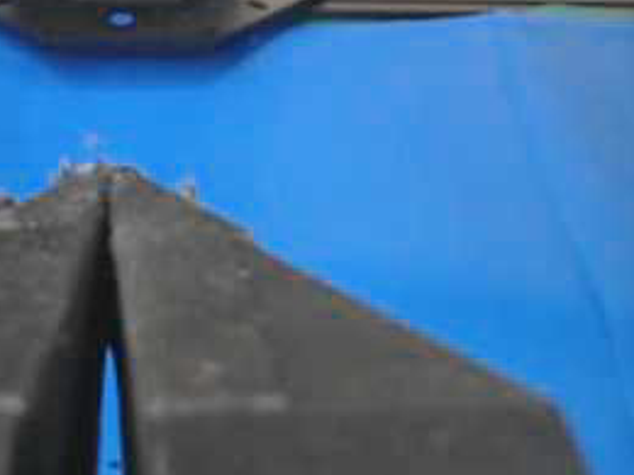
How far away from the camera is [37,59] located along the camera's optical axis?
2.541ft

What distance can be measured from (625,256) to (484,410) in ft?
1.990

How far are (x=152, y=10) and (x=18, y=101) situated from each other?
0.303ft

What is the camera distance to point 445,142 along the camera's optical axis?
0.741m

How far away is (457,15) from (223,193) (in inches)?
8.81

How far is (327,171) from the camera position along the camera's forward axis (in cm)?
71.3

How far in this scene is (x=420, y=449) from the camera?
0.256 ft

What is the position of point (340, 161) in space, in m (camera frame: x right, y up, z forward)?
(0.010, 0.034, 0.719)

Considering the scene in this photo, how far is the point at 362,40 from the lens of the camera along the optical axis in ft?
2.681

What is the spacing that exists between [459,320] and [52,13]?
0.280m

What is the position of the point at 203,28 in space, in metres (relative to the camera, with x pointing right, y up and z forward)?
(-0.056, 0.104, 0.783)

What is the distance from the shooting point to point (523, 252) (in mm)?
673

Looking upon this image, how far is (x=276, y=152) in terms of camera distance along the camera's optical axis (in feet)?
2.372

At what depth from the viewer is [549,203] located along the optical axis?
0.705 m

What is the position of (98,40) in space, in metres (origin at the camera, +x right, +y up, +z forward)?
(-0.106, 0.097, 0.768)

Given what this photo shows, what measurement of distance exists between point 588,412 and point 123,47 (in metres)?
0.305

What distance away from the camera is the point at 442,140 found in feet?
2.437

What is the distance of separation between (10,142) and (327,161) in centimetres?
14.4
